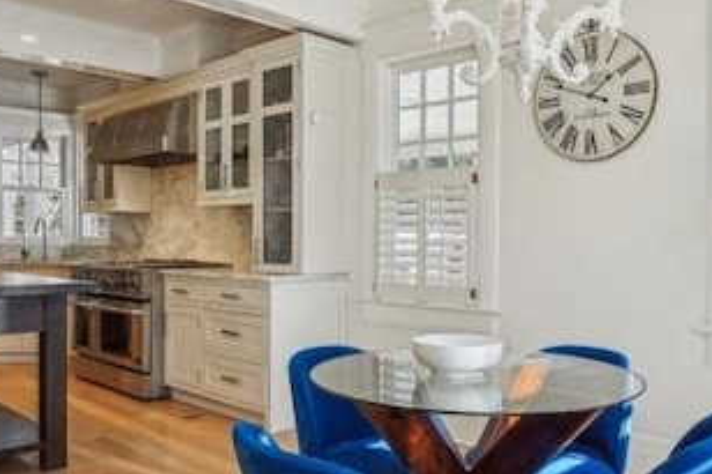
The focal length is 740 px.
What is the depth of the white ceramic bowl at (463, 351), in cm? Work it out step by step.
Edges: (411, 352), (503, 352)
Actual span ≈ 27.2 cm
Span in the image = 503 − 411 = 92 px
Depth = focal length × actual span / span in the image = 740 × 27.2 / 92 = 218.8 cm
